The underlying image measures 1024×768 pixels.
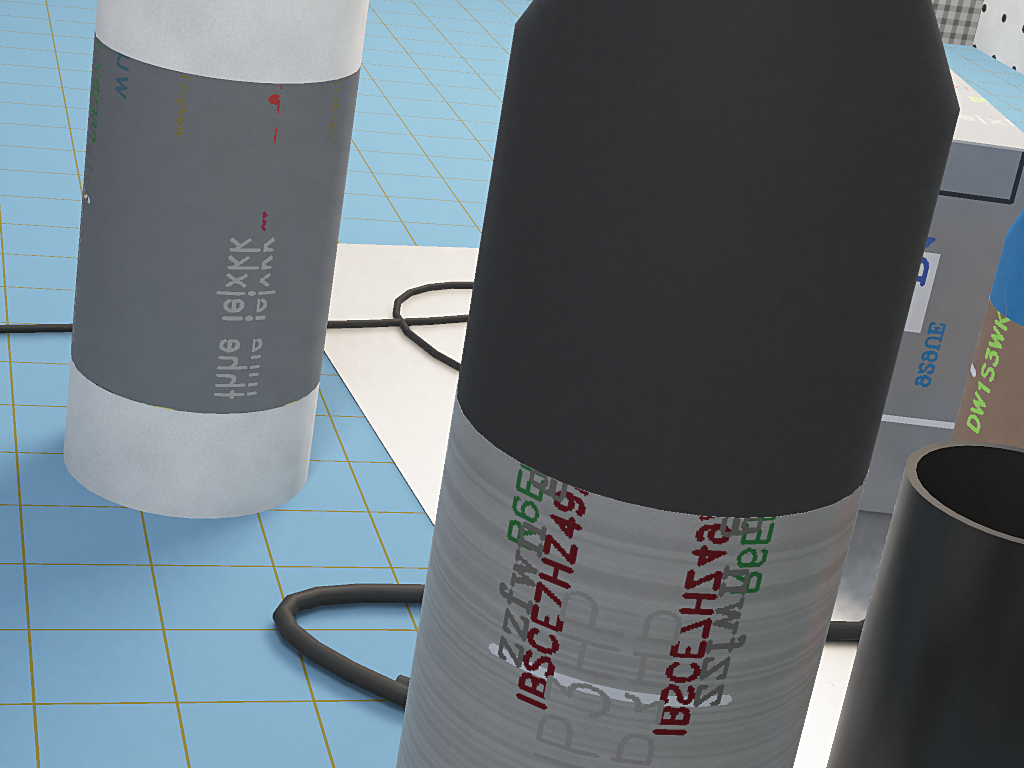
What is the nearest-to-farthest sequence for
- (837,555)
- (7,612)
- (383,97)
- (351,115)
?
1. (837,555)
2. (7,612)
3. (351,115)
4. (383,97)

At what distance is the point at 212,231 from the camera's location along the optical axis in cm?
62.1

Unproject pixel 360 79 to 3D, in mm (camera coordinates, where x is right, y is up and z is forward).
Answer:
(-98, 197, 1247)

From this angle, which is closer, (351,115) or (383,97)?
(351,115)

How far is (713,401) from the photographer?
35.7 cm

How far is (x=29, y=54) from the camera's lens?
1.176 meters

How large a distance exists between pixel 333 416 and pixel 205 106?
0.185 m

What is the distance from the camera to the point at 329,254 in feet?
2.157

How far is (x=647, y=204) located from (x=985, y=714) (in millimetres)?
228

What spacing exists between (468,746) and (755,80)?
0.153 meters

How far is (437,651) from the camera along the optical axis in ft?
1.335

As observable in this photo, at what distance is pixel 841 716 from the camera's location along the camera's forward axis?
0.554m

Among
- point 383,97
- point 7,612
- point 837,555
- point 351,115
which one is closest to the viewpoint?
point 837,555

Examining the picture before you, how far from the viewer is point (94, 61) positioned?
0.628 metres

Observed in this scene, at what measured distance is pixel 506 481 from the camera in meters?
0.379

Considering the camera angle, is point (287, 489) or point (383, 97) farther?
point (383, 97)

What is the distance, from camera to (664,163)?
0.342 meters

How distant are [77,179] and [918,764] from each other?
1.955 feet

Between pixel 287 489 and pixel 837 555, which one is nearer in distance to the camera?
pixel 837 555

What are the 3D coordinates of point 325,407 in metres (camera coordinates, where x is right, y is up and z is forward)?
(-0.074, -0.009, 0.764)

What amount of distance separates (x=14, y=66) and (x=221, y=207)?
58.1 cm

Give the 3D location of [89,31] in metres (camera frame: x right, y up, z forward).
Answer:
(-0.275, 0.229, 1.251)

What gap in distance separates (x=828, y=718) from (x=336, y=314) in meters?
0.337
